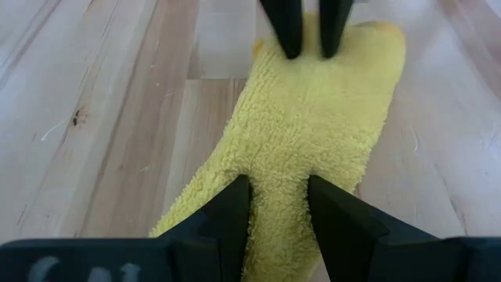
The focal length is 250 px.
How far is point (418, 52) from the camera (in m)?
0.180
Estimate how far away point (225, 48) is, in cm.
17.6
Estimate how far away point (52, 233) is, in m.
0.116
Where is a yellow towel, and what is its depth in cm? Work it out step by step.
Location: (313, 133)
Opposite edges: (233, 110), (362, 177)
Size in the image = √((362 - 233)² + (177 - 110)²) = 145 px
Physical size ≈ 6.3 cm
Distance = focal length · physical size / size in the image = 250 · 6.3 / 145 = 10.9 cm
